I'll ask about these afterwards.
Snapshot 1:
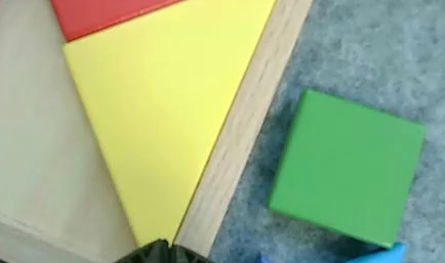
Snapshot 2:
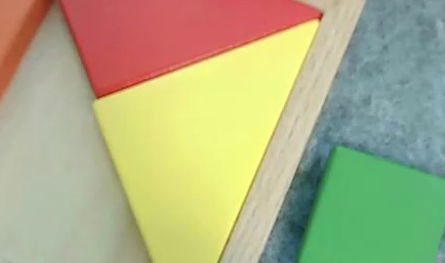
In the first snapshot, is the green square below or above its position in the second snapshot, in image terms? Above.
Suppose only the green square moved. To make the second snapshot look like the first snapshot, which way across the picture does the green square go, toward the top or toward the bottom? Toward the top.
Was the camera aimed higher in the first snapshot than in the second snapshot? No.
